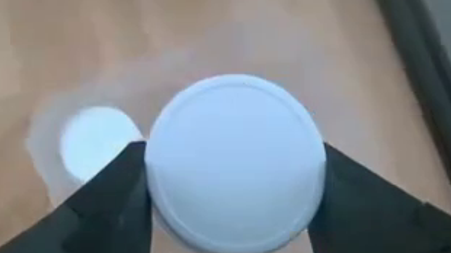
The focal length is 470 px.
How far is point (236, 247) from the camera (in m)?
0.087
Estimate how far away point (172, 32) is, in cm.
30.6
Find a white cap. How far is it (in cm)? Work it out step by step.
Location: (236, 149)
Edges: (147, 166), (323, 166)
Size in pixels = 323 - 147 = 176 px
Physical size ~ 3.4 cm
Depth = focal length * physical size / size in pixels = 470 * 3.4 / 176 = 9.1 cm
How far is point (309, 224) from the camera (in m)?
0.091
